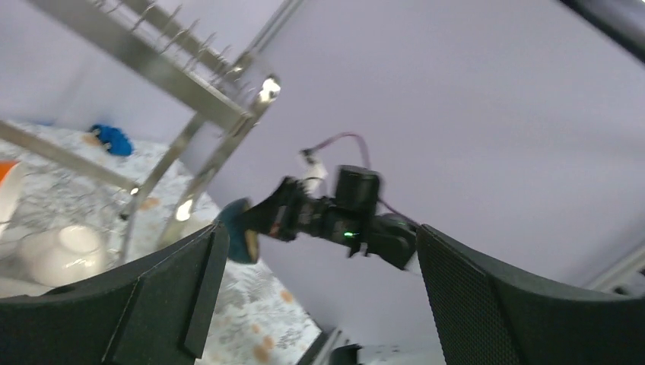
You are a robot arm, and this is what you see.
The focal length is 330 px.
How far does the hand have to reach forward to get level with the white bowl at pixel [63, 255]?
Answer: 4.3 inches
left or right to line up w/ the white bowl at pixel [63, 255]?
Answer: Left
Is the gripper more to the left than the orange bowl at pixel [12, 169] is?
Answer: No
How far in front of the end effector tip, along its axis, is the orange bowl at pixel [12, 169]?
Answer: 6.8 inches
